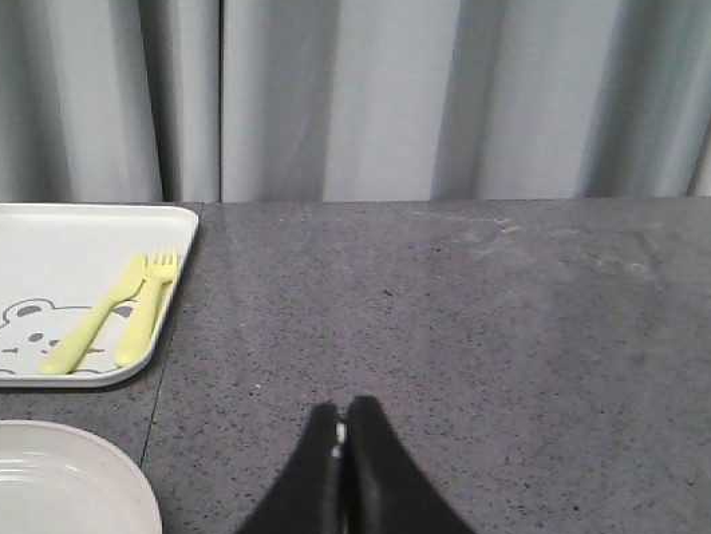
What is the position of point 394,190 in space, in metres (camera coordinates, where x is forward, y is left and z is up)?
(0.735, -0.043, 0.085)

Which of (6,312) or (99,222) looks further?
(99,222)

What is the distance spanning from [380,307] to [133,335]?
0.631 ft

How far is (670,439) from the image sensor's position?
0.416 m

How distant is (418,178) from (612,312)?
0.875 ft

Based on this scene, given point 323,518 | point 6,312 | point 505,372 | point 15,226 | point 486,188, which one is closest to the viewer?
point 323,518

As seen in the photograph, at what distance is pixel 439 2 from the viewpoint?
63.2 cm

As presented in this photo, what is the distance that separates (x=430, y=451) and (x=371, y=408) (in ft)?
1.000

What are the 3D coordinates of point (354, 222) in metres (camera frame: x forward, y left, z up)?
(0.673, 0.001, 0.045)

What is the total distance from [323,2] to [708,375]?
0.465m

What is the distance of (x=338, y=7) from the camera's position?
643 mm

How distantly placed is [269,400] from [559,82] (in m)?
0.469

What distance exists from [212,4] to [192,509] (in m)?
0.454

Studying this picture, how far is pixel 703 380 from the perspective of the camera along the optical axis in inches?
18.47

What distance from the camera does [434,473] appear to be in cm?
38.2

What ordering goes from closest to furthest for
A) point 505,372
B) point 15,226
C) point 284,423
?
point 284,423 < point 505,372 < point 15,226

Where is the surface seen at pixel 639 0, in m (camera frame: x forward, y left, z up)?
(0.666, -0.281, 0.264)

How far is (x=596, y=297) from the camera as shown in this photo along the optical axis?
0.563 m

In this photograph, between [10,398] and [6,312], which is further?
[6,312]

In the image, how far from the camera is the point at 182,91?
0.651m

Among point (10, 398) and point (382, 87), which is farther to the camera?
point (382, 87)

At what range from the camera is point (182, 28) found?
24.30 inches

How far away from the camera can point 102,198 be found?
70.1 cm
